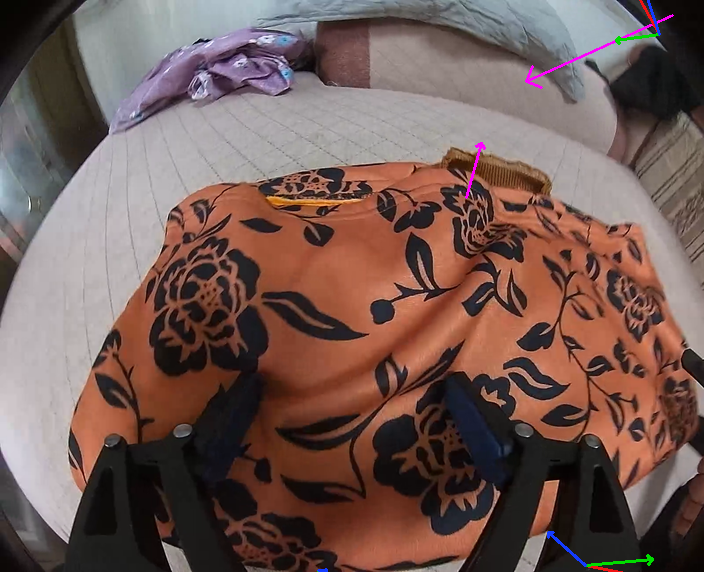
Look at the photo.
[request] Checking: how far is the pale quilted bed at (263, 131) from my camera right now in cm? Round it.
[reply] In camera coordinates, the pale quilted bed at (263, 131) has a depth of 26 centimeters.
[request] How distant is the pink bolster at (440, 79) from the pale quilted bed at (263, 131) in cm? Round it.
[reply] The real-world distance between the pale quilted bed at (263, 131) and the pink bolster at (440, 79) is approximately 35 centimeters.
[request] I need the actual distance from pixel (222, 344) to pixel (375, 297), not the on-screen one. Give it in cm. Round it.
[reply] Pixel (222, 344) and pixel (375, 297) sit about 7 centimeters from each other.
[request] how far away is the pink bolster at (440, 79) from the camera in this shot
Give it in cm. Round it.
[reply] The distance from the camera to the pink bolster at (440, 79) is 35 centimeters.
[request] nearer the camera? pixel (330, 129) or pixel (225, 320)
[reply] Comparing how far pixel (330, 129) and pixel (225, 320) are from the camera, the nearer is pixel (225, 320).
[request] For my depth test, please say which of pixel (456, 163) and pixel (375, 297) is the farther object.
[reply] Seen from the camera, of pixel (456, 163) and pixel (375, 297) the further one is pixel (456, 163).
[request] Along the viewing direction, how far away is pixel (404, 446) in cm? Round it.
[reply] Pixel (404, 446) sits 9 centimeters from the camera.
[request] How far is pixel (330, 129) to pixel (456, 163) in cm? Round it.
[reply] Measured point to point, pixel (330, 129) and pixel (456, 163) are 16 centimeters apart.
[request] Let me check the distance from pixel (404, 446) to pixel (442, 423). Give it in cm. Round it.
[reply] The direct distance between pixel (404, 446) and pixel (442, 423) works out to 2 centimeters.
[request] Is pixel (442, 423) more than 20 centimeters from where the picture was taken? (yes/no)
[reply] No
